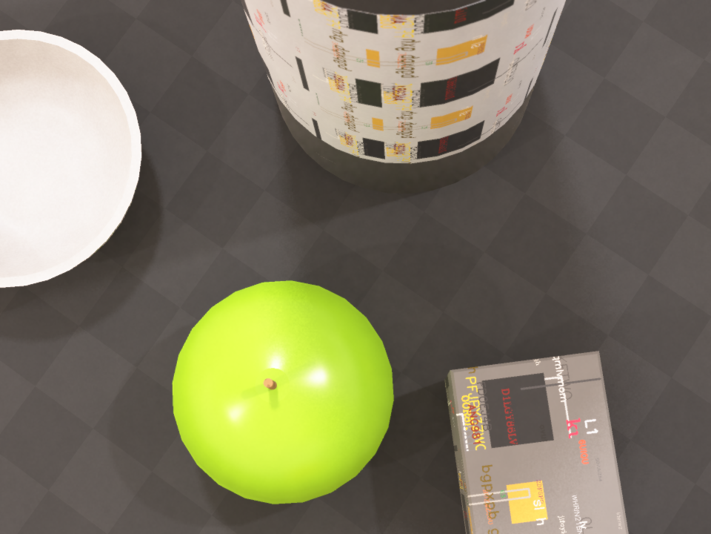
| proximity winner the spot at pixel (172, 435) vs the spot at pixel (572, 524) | spot at pixel (572, 524) |
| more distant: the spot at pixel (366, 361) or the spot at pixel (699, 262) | spot at pixel (699, 262) |
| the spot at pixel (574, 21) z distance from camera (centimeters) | 38.4 |
